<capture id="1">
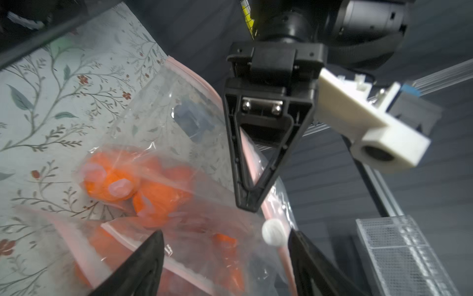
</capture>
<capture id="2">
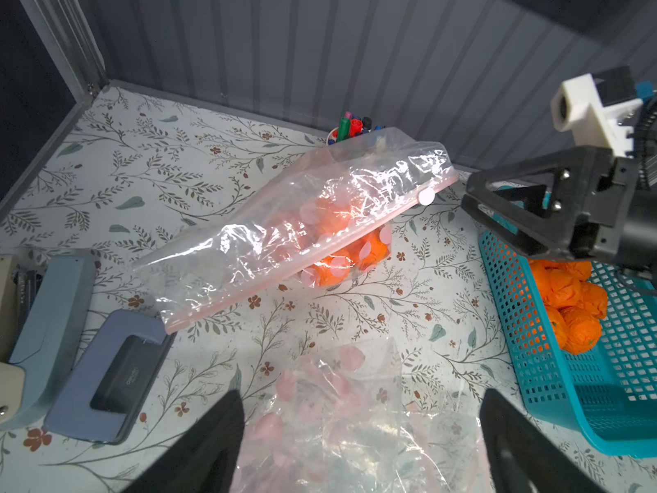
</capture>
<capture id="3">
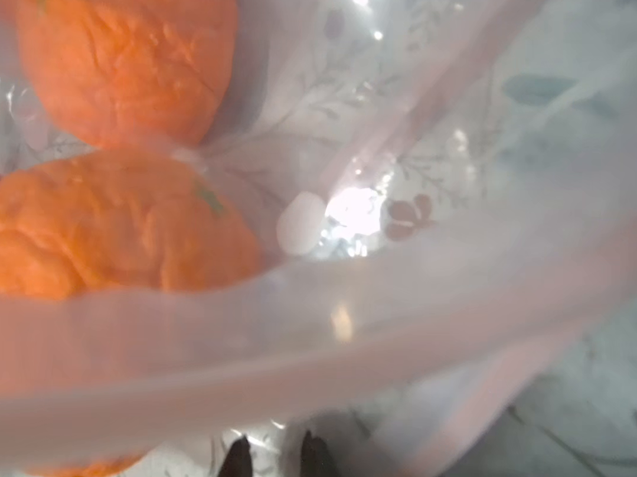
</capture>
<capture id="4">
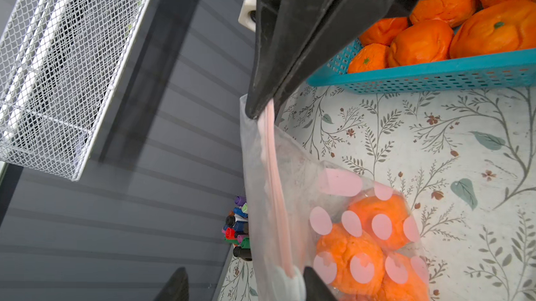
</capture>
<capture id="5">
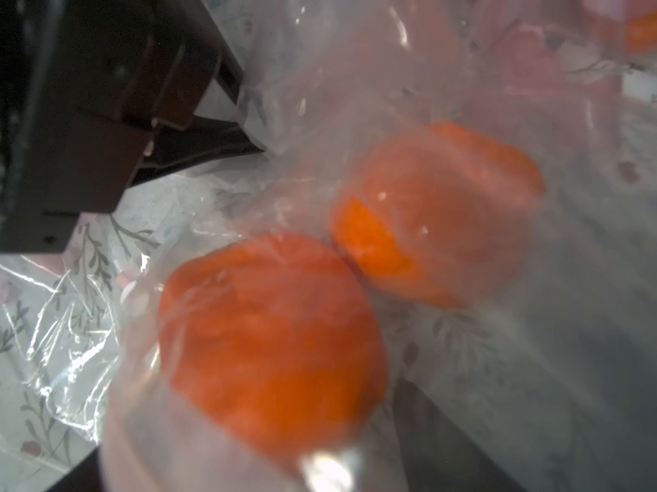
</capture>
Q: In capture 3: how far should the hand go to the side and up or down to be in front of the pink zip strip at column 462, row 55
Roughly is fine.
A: right: 4 centimetres and up: 8 centimetres
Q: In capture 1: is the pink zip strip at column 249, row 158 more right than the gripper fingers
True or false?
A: true
